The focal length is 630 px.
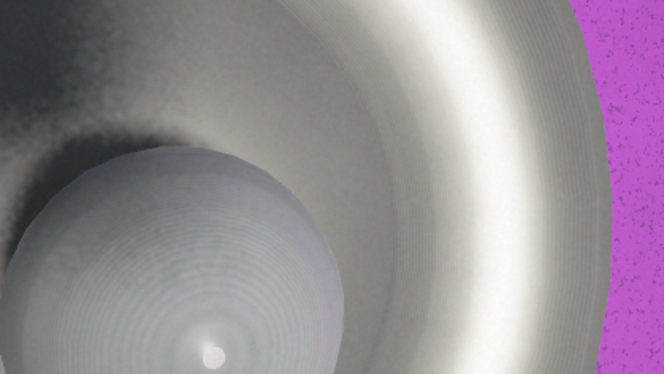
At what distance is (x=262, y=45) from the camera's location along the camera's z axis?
10.6cm

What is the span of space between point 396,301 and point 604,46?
0.237 ft

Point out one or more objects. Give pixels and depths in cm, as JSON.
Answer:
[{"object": "plate", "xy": [219, 48], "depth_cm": 10.3}, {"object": "ball", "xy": [171, 319], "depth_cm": 5.9}]

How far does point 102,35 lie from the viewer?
96 mm

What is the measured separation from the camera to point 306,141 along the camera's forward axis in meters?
0.109

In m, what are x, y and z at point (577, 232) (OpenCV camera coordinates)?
(0.044, 0.008, 0.118)

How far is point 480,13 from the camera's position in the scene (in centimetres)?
11.2

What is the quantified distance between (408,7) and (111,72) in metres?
0.051

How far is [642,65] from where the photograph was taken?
0.144m

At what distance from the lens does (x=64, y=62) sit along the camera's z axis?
94 millimetres

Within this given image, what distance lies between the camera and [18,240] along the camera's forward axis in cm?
9.2

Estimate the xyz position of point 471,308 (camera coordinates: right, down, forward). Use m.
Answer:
(0.025, 0.022, 0.116)

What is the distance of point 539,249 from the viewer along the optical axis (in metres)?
0.117
